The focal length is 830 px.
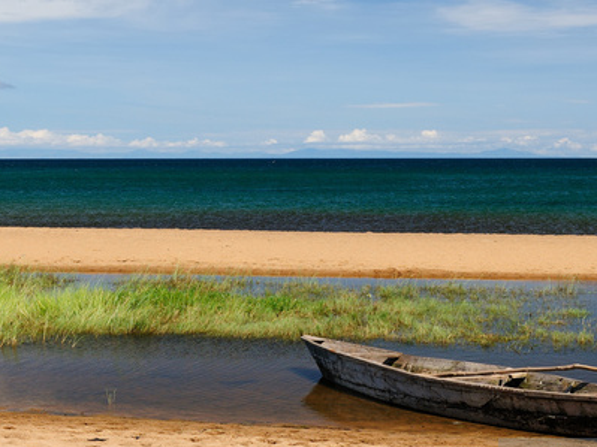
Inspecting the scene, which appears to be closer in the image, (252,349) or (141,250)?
(252,349)

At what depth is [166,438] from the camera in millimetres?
10470

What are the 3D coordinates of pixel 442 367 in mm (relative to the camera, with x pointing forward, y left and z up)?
(13418, -2321, -2328)

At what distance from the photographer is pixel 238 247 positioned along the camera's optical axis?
1289 inches

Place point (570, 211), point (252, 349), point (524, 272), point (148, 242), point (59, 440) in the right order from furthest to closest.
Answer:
1. point (570, 211)
2. point (148, 242)
3. point (524, 272)
4. point (252, 349)
5. point (59, 440)

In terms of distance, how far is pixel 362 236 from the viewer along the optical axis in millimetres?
37429

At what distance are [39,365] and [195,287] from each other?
6826mm

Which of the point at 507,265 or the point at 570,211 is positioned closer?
the point at 507,265

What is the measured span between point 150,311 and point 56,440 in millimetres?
8454

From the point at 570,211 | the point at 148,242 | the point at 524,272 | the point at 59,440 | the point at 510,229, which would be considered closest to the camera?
the point at 59,440

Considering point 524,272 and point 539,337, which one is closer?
point 539,337

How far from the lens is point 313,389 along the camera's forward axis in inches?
541

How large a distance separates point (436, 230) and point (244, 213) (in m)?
16.3

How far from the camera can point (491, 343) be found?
16953mm

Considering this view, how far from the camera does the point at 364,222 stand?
168 ft

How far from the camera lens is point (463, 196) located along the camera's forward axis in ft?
251

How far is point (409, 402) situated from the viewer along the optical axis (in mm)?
12463

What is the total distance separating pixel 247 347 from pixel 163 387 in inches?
130

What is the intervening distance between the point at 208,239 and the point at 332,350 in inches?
872

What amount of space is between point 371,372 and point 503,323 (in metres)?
6.96

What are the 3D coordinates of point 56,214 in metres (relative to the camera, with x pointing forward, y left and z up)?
(55.20, 16.33, 0.60)

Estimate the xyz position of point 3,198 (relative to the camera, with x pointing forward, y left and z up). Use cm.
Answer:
(7285, 2625, 227)

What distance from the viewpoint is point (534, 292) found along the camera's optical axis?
77.1ft
